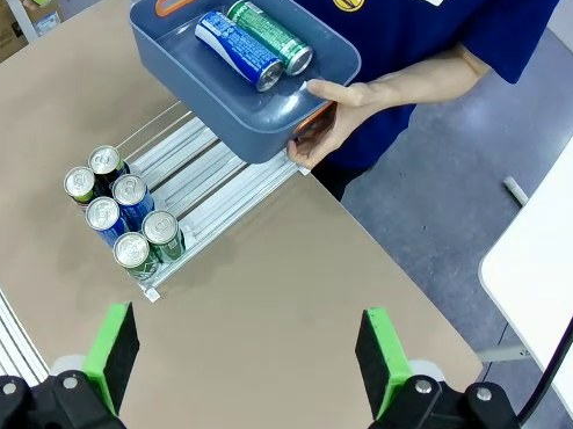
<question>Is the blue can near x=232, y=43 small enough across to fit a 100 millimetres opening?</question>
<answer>Yes.</answer>
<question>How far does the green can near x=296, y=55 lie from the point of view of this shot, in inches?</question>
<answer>21.2 inches.</answer>
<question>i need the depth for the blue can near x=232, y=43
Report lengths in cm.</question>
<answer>54.5 centimetres.</answer>
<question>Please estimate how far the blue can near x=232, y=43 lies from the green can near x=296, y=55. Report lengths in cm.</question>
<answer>8.7 centimetres.</answer>
